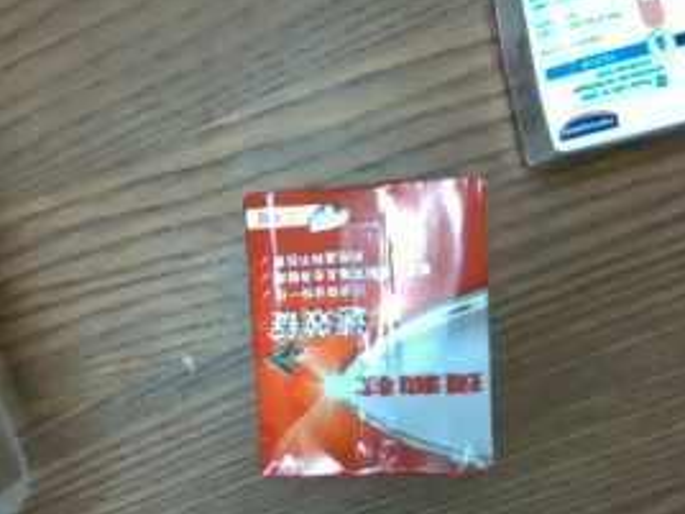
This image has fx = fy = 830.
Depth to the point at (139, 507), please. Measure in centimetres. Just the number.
27.8
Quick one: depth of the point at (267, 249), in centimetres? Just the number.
24.6
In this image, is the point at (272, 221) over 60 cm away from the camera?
Nope.
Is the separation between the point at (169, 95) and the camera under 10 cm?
Nope.
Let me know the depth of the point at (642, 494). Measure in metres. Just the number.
0.277
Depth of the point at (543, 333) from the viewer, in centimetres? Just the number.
27.7
